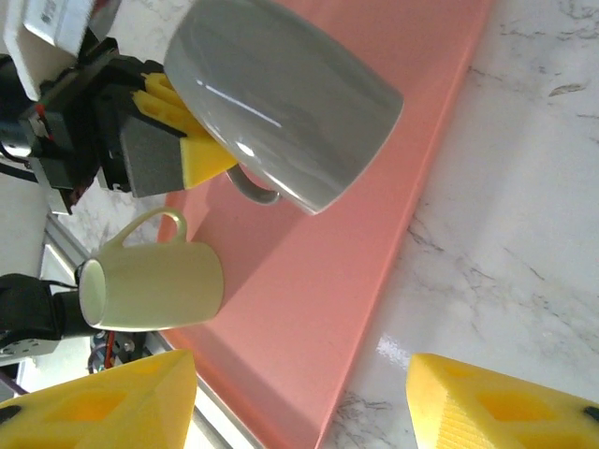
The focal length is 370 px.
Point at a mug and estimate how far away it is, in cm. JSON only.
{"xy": [151, 285], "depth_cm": 30.4}
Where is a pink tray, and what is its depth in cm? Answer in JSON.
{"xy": [304, 276], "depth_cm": 29.1}
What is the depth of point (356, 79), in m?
0.16
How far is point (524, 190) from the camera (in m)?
0.20
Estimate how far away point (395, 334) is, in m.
0.24
